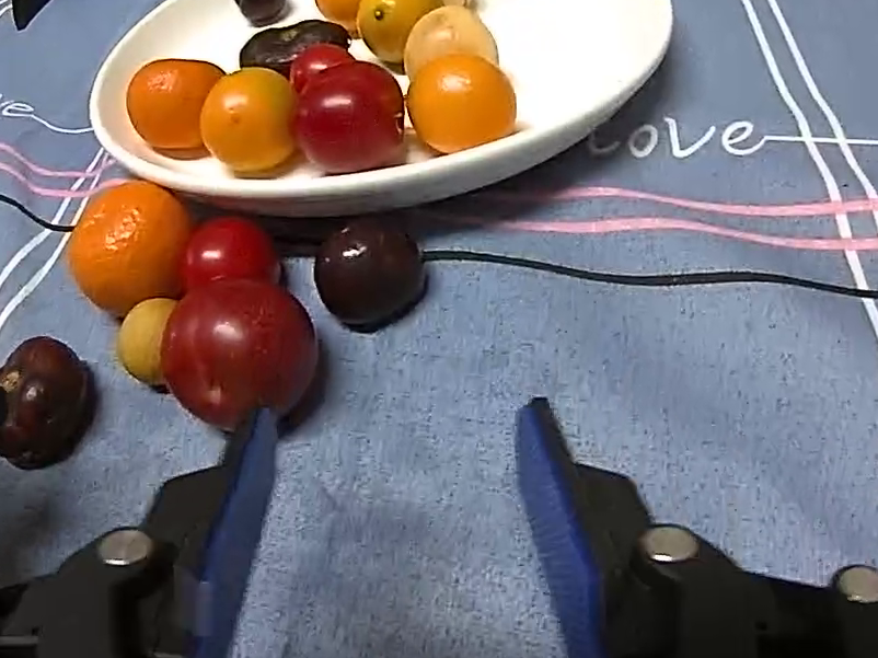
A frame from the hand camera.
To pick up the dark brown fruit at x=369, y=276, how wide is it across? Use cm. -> About 3.1cm.
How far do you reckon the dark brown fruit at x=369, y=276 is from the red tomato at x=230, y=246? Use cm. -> About 4.4cm.
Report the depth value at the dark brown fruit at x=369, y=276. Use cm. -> About 18.5cm.
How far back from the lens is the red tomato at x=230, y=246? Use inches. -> About 7.7in.
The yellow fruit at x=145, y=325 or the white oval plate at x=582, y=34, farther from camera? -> The white oval plate.
